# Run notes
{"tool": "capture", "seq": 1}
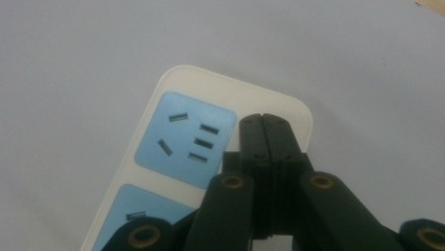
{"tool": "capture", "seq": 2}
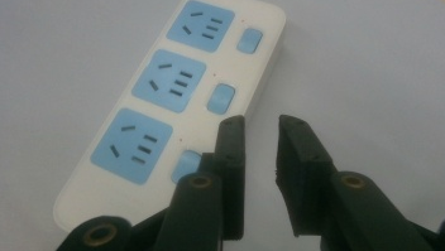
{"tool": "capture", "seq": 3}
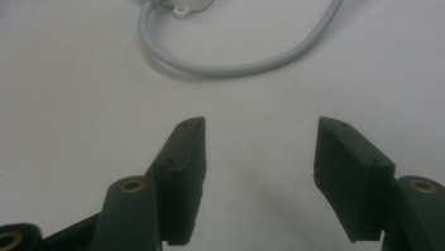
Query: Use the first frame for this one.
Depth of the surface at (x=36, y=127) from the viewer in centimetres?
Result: 15
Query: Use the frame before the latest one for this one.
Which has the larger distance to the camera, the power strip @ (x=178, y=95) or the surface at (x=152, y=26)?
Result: surface at (x=152, y=26)
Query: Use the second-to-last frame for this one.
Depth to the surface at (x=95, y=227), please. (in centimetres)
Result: 6
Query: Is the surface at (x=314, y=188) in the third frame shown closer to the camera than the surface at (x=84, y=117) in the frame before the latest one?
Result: yes
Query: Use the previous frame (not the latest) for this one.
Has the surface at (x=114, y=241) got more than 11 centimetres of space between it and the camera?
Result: no
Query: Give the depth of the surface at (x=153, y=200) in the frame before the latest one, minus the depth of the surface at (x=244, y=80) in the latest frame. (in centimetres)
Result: -5
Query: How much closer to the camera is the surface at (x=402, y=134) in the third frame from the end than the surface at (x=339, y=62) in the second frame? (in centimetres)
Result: 5
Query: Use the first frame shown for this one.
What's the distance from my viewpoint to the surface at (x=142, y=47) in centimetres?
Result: 16
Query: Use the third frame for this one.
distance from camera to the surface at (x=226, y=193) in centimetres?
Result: 15
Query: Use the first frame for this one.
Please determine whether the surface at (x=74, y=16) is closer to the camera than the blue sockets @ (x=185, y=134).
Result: no
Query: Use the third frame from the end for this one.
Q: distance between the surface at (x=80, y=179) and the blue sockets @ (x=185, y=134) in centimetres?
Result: 7
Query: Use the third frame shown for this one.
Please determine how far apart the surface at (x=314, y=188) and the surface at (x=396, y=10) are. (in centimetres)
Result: 17
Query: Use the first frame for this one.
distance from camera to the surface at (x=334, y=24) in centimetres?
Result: 16
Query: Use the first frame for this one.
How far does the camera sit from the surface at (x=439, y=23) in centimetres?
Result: 15
